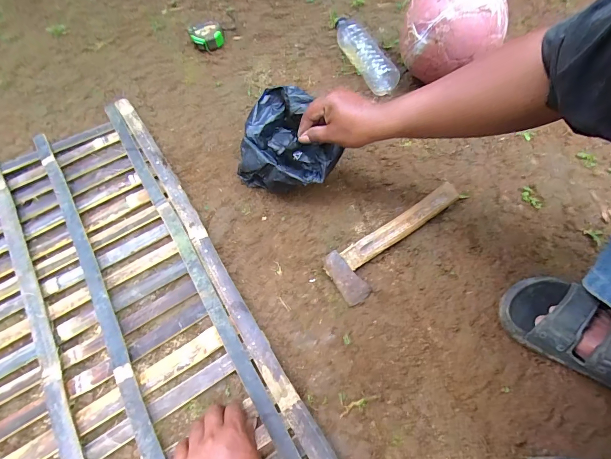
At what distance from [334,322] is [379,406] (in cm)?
13.0

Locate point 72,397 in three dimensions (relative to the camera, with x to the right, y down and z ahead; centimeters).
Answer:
(-33.7, 24.2, 47.4)

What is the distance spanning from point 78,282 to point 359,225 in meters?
0.495

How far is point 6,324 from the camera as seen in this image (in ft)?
1.791

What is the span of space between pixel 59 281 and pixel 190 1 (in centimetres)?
85.2

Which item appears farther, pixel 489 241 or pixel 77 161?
pixel 77 161

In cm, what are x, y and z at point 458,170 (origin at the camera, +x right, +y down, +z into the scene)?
(29.4, -11.4, 62.9)

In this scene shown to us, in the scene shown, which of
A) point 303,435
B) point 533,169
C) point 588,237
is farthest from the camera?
point 533,169

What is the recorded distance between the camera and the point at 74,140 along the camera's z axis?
28.15 inches

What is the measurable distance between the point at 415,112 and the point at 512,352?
1.238ft

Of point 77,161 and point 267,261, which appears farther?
point 77,161

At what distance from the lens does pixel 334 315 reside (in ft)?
1.726

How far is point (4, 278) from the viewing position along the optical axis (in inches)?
22.96

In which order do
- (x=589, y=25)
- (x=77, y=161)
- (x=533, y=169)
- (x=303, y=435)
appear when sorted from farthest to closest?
(x=77, y=161) → (x=533, y=169) → (x=303, y=435) → (x=589, y=25)

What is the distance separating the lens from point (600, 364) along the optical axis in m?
0.422

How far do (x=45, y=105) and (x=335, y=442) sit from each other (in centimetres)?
95.4

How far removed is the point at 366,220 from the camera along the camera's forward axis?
0.587 metres

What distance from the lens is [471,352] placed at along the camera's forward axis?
1.593 feet

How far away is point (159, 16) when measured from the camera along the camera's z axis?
0.951m

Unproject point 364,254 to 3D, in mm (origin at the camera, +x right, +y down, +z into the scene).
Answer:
(98, 41, 541)

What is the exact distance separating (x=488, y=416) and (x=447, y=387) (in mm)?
61

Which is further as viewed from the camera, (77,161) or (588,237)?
(77,161)

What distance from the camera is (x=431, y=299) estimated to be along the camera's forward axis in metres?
0.522
